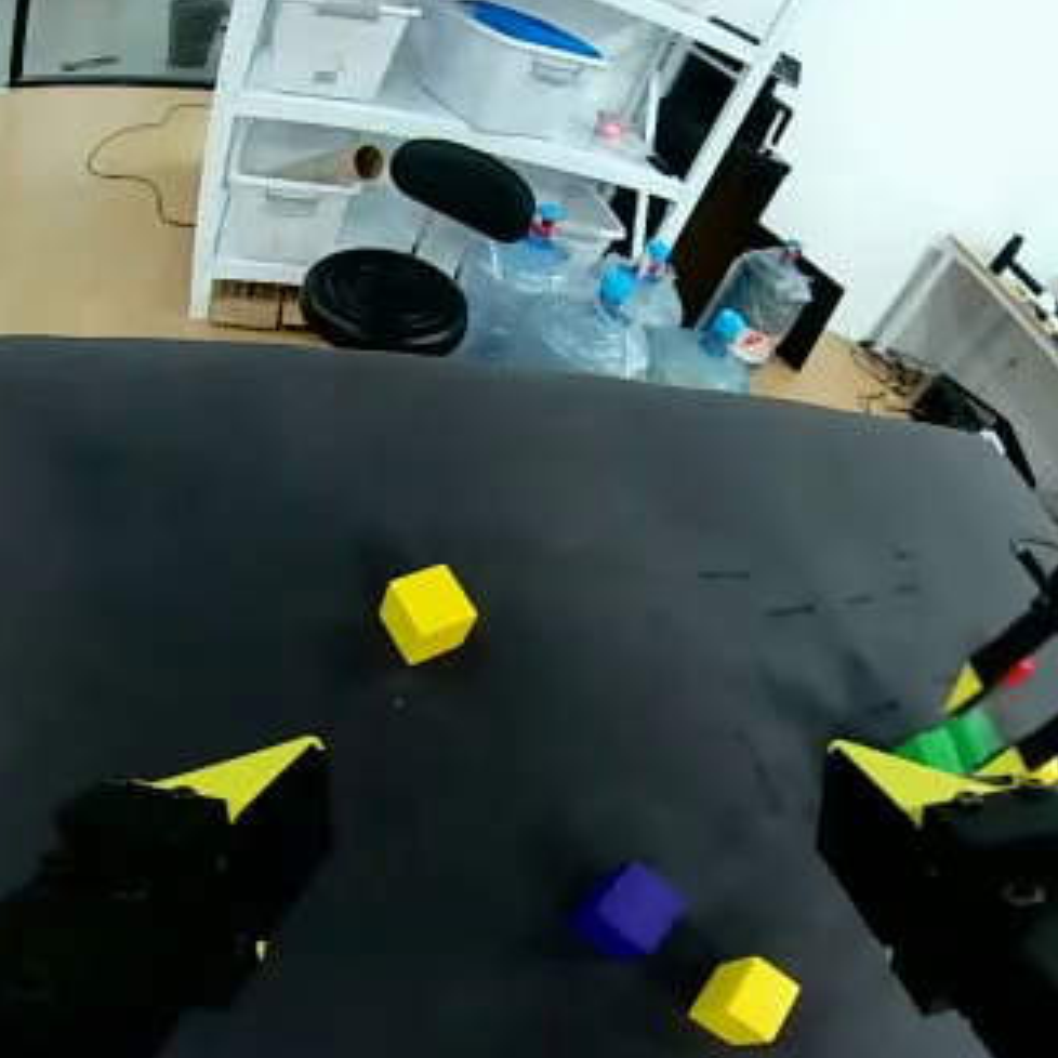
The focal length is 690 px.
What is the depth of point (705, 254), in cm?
190.1
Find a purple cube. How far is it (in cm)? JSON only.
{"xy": [631, 910], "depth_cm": 23.3}
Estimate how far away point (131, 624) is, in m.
0.251
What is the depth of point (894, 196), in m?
2.162
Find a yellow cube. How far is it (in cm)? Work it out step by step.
Pixel: (430, 615)
Endpoints: (408, 575), (446, 651)
Size in the image = √((446 - 408)² + (651 - 575)²) = 85 px
Physical size ≈ 3.8 cm
Distance from the camera = focal length × physical size / size in the image = 690 × 3.8 / 85 = 30.8 cm
